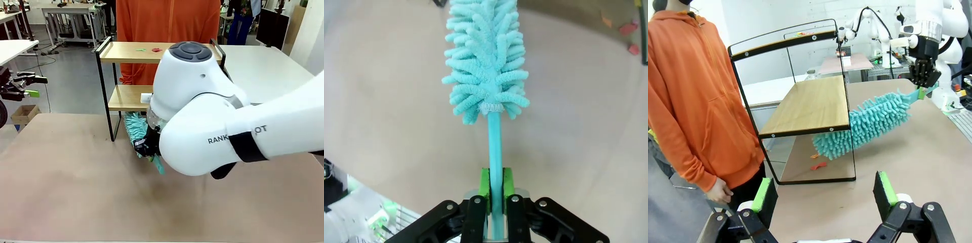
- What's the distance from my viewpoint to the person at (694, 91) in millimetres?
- 455 millimetres
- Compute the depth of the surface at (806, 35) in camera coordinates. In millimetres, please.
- 285 millimetres
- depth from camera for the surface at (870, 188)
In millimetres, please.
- 399 millimetres
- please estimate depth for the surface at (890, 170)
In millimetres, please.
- 431 millimetres
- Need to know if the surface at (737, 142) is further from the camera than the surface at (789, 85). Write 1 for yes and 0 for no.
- 0
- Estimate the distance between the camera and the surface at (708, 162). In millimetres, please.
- 533 millimetres
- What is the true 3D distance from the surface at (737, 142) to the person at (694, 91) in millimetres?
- 230 millimetres
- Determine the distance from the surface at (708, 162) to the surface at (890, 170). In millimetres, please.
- 550 millimetres
